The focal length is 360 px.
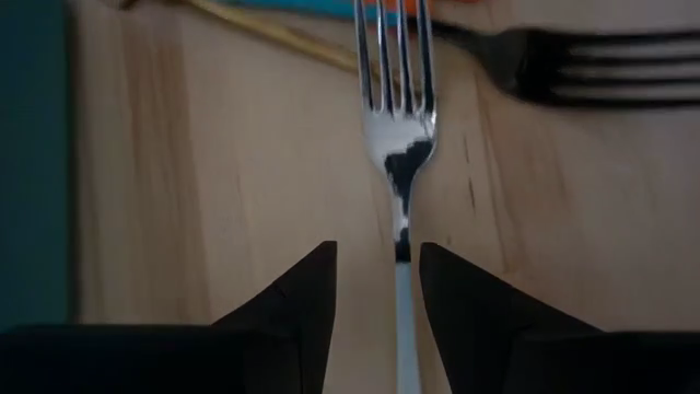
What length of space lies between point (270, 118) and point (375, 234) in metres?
0.06

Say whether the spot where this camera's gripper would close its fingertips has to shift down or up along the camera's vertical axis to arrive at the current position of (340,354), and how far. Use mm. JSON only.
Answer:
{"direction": "down", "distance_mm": 35}

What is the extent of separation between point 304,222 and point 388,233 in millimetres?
31

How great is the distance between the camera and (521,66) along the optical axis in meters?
0.12

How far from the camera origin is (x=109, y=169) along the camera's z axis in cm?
14.6

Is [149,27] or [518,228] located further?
[149,27]

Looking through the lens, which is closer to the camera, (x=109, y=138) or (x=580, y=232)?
(x=580, y=232)

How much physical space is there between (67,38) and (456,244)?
7.28 inches

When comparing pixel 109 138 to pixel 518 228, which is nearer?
pixel 518 228

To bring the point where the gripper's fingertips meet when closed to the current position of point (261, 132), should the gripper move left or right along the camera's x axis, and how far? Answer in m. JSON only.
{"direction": "left", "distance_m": 0.044}

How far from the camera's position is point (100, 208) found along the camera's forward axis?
14.5cm

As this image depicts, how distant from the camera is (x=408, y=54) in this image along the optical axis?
125mm

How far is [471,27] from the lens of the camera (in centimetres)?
12.3

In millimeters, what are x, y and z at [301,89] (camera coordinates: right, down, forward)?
(-19, -42, 133)

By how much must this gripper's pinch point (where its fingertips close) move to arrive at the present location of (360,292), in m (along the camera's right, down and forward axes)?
(-0.007, 0.013, 0.015)

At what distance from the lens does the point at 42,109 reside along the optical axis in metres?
0.12

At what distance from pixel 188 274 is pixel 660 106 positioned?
6.81 inches

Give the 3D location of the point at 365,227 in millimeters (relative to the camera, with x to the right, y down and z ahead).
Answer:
(5, 9, 125)

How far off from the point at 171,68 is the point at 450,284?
0.14 metres

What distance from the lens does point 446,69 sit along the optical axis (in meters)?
0.12

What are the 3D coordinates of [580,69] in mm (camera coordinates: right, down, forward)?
(74, -43, 114)

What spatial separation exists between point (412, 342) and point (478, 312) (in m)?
0.06

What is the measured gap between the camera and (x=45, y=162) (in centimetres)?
12.3

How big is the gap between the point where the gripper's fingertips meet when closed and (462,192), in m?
0.04

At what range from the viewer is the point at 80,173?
0.15 m
